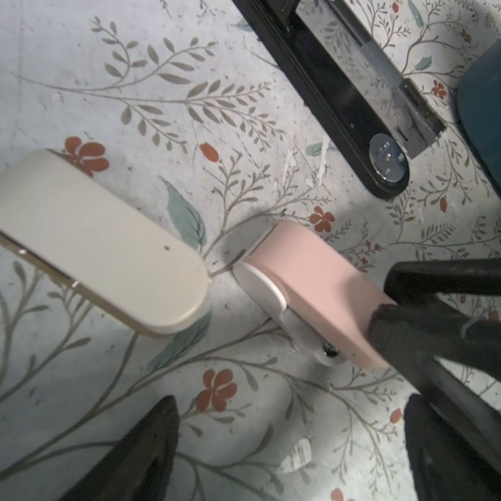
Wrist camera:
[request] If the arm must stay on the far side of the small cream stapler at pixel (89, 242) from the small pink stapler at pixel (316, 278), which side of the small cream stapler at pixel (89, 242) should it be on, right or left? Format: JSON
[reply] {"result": "left"}
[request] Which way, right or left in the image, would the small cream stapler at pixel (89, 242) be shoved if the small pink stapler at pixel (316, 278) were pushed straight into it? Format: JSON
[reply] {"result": "left"}
